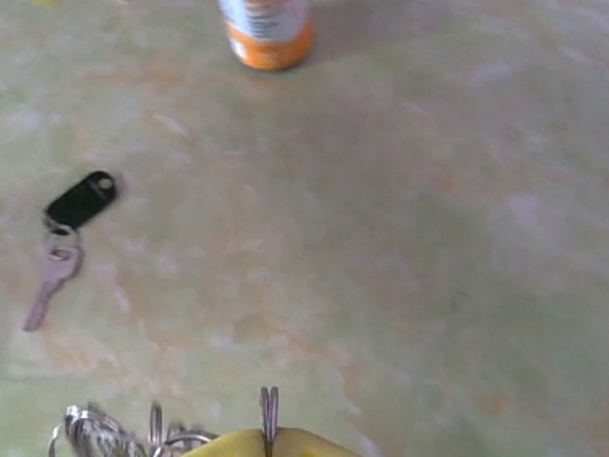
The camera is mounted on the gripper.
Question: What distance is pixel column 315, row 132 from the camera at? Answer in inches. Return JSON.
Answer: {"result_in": 15.1}

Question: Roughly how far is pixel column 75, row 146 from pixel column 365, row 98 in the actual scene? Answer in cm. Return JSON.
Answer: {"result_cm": 19.0}

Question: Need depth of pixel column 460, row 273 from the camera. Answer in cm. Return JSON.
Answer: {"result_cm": 32.4}

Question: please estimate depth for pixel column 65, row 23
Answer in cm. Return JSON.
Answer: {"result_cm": 47.3}

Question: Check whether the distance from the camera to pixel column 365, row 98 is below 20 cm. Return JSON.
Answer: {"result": false}

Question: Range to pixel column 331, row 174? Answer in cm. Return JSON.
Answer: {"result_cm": 36.5}

